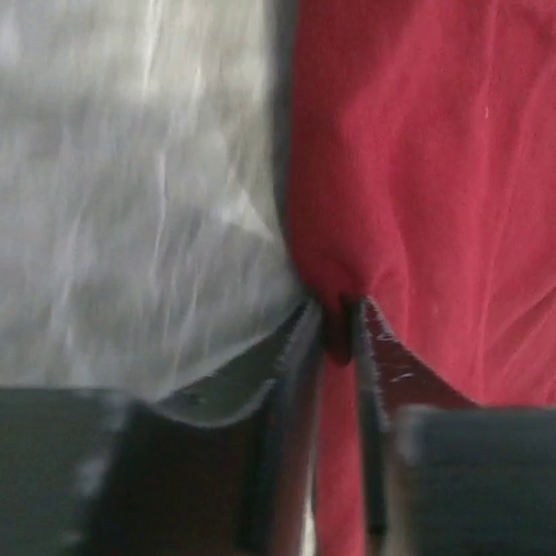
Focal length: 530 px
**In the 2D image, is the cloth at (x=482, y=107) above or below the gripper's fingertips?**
In the 2D image, the cloth at (x=482, y=107) is above the gripper's fingertips.

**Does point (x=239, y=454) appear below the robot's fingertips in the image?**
Yes.

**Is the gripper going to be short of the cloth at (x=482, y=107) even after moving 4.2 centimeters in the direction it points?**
yes

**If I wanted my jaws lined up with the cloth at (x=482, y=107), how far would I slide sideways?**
Best guess: 4.5 centimeters to the right.

